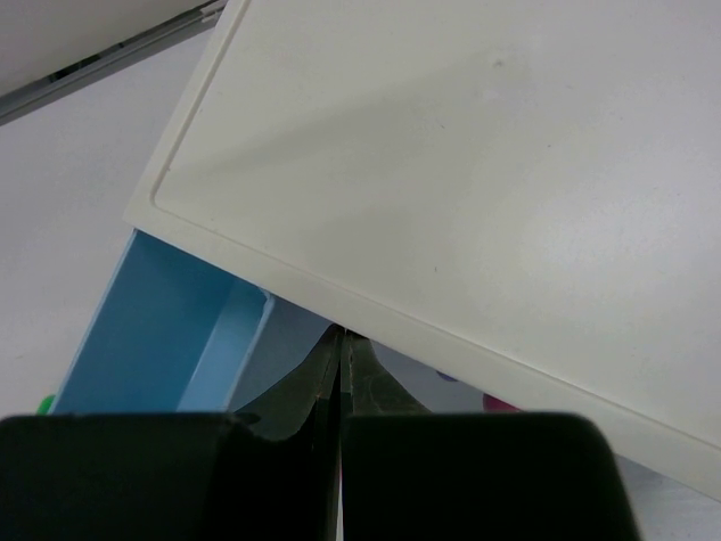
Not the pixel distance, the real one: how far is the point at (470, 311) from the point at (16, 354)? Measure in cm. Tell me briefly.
Best guess: 46 cm.
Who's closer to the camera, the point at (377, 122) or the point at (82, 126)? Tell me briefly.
The point at (377, 122) is nearer the lens.
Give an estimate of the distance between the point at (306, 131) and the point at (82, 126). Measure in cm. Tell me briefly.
I get 42 cm.
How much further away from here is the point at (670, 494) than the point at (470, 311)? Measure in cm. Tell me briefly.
Depth difference is 10 cm.
